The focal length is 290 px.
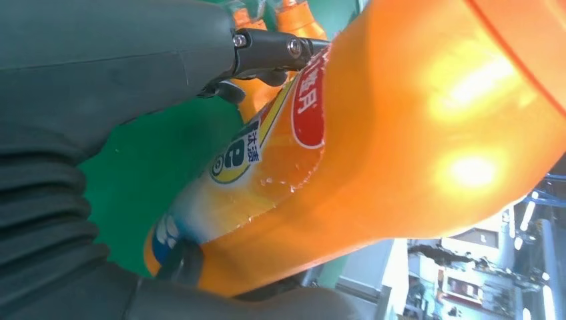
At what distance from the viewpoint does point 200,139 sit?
1.136 feet

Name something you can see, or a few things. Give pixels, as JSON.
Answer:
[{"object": "bottle", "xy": [400, 133]}]
